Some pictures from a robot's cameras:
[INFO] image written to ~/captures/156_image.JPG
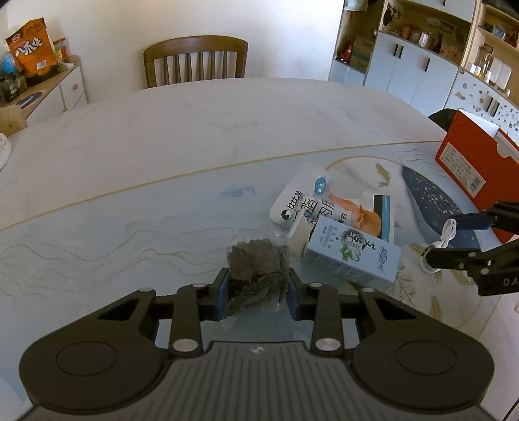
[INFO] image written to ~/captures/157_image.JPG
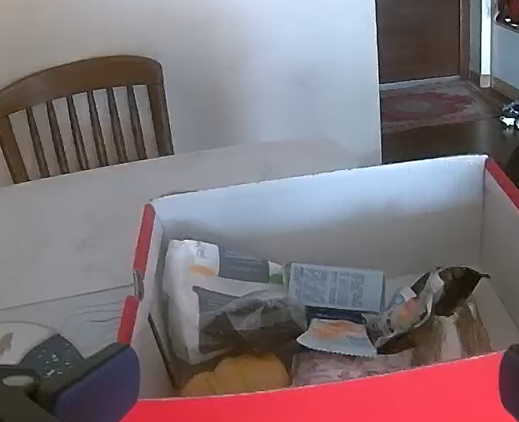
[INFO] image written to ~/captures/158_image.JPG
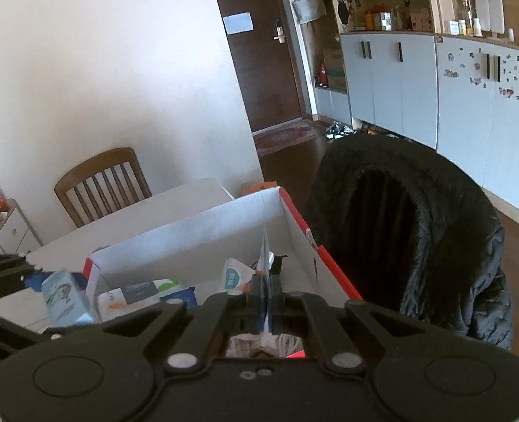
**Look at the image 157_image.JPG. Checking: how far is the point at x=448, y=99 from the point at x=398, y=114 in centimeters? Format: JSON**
{"value_cm": 35.9}

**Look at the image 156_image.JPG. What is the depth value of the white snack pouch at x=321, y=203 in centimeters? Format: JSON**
{"value_cm": 20.5}

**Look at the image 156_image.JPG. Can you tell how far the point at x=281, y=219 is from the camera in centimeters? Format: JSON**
{"value_cm": 20.7}

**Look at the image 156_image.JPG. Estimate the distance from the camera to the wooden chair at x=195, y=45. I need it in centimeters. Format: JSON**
{"value_cm": 81.8}

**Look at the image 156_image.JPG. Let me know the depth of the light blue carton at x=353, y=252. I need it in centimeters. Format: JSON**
{"value_cm": 15.9}

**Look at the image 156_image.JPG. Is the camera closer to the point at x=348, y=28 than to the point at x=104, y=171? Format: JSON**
{"value": false}

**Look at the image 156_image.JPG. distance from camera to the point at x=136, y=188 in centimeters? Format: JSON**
{"value_cm": 22.7}

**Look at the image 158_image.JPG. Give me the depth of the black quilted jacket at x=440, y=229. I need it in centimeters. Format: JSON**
{"value_cm": 40.0}

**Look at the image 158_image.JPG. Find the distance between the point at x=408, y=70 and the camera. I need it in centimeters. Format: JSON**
{"value_cm": 152.3}

